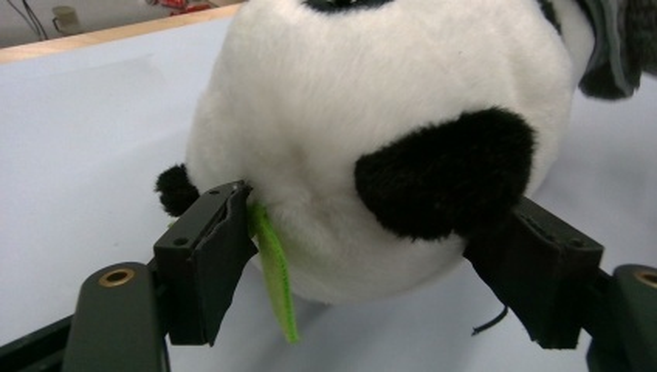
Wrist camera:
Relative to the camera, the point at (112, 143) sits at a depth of 20.2 centimetres.
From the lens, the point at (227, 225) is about 8.3 centimetres away.
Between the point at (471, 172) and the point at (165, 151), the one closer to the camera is the point at (471, 172).
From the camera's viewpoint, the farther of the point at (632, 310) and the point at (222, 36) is the point at (222, 36).
